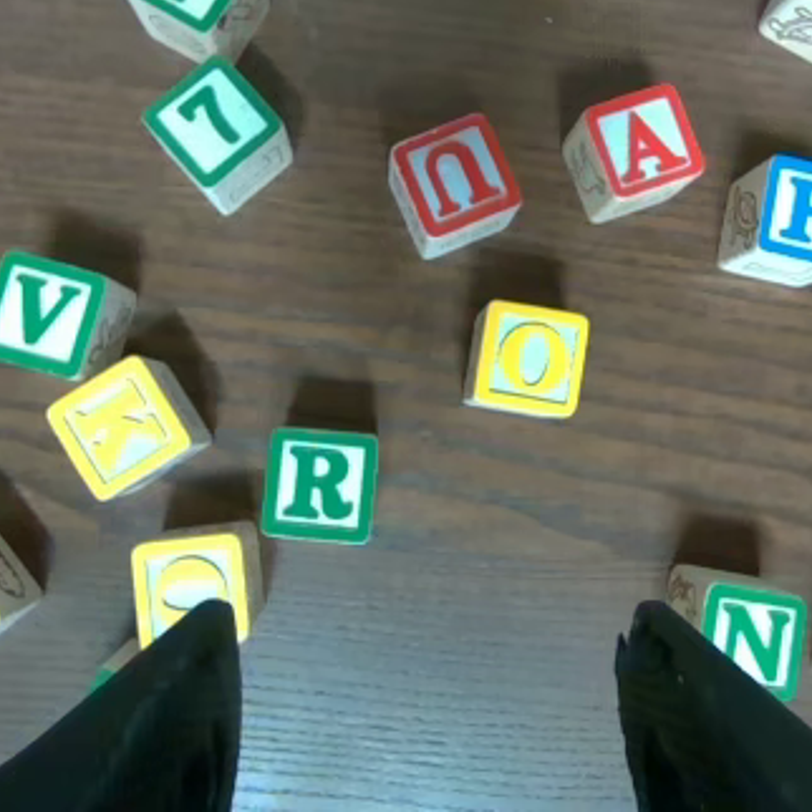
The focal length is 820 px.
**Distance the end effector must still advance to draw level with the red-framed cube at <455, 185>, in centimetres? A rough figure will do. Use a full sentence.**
Counting only the direction the gripper points, the red-framed cube at <455, 185> is ahead of the jaw tips by 16 cm.

